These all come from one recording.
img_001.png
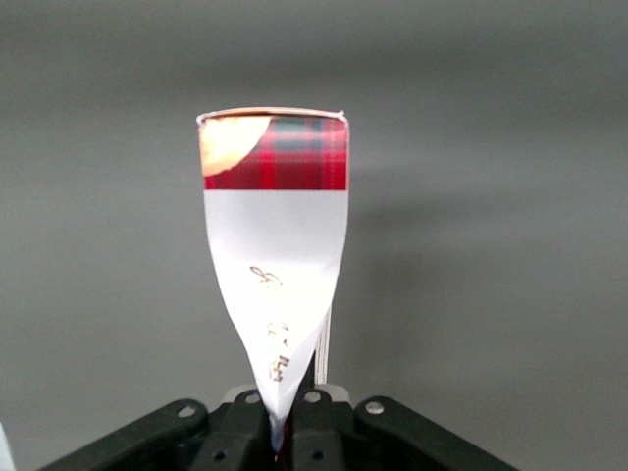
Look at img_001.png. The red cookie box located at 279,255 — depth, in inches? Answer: Roughly 4.5 in.
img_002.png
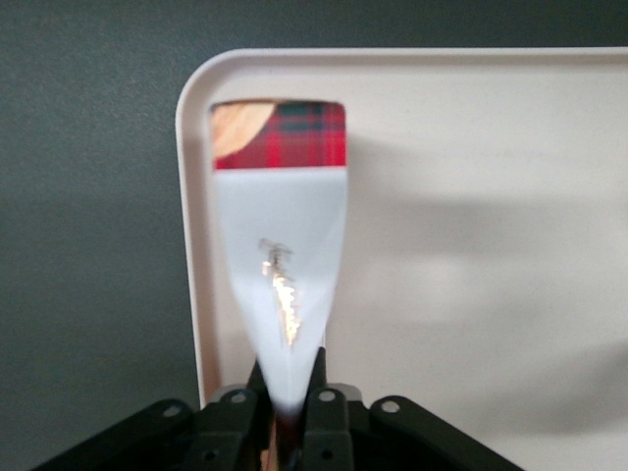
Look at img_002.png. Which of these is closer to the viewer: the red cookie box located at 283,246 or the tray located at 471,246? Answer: The red cookie box.
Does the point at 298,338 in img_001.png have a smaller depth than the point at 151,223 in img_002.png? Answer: Yes.
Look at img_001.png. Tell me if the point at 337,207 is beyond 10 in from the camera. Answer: No.
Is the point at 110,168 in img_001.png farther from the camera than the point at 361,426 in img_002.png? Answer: Yes.
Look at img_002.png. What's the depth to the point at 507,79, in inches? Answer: Roughly 7.3 in.
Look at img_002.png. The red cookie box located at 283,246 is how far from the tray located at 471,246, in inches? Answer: Roughly 5.1 in.
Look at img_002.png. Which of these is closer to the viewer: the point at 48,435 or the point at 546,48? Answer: The point at 546,48.
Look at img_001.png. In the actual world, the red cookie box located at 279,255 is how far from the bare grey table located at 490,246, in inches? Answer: Roughly 14.0 in.
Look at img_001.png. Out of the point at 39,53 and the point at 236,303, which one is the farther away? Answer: The point at 39,53.
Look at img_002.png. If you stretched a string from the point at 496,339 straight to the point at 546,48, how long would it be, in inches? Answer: Roughly 6.0 in.
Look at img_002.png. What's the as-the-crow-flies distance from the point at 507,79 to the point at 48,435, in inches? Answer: Roughly 12.4 in.
